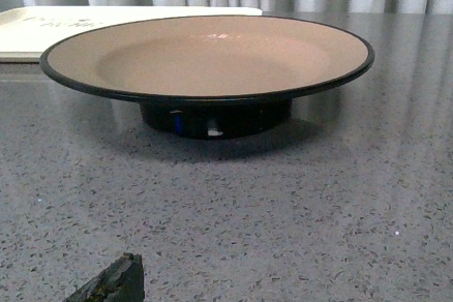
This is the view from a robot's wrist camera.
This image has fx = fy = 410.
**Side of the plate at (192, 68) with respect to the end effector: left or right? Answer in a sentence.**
Relative to the end effector, the plate at (192, 68) falls on the left.

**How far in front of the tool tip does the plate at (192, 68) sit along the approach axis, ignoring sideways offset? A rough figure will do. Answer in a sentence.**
Along where the gripper points, the separation between its tips and the plate at (192, 68) is 0.26 m.

